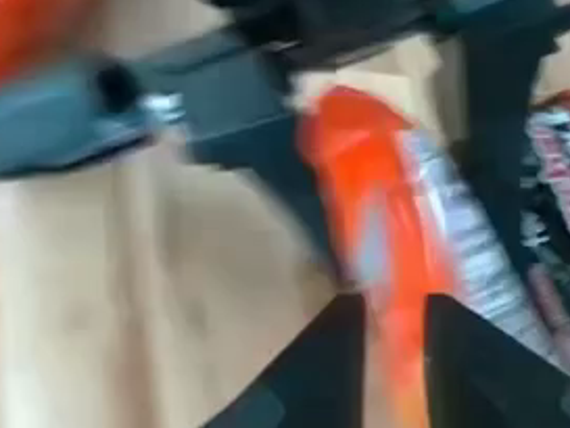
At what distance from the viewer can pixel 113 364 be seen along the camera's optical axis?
0.21 meters

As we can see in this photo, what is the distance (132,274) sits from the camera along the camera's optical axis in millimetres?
220

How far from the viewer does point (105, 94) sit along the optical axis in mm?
152

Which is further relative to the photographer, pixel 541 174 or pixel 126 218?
pixel 541 174

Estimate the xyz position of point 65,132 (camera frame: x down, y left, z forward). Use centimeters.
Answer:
(-1.7, 4.6, 14.9)

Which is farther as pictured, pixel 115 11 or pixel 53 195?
pixel 115 11

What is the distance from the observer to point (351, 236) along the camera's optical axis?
13.6cm

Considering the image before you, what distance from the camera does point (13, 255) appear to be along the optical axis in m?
0.21

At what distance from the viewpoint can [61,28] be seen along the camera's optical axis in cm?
24.5

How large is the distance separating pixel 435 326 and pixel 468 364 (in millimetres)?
15

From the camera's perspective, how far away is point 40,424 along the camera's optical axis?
193 mm

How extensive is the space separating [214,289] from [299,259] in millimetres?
35

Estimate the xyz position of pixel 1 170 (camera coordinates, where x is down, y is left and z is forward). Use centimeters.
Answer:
(-1.0, 6.1, 15.1)

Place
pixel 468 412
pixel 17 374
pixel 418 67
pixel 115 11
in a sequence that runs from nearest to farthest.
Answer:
pixel 468 412 → pixel 17 374 → pixel 115 11 → pixel 418 67

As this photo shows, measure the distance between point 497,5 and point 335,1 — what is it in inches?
1.47

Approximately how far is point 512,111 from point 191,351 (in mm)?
124

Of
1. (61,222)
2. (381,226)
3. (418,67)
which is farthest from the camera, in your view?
(418,67)

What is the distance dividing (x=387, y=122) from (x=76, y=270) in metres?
0.12

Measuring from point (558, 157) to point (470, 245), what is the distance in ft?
0.58

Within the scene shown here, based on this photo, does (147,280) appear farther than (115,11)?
No

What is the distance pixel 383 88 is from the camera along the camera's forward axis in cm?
29.9

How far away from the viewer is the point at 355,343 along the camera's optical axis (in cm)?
8.6

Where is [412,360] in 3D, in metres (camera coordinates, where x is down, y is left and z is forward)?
(0.028, -0.025, 0.129)
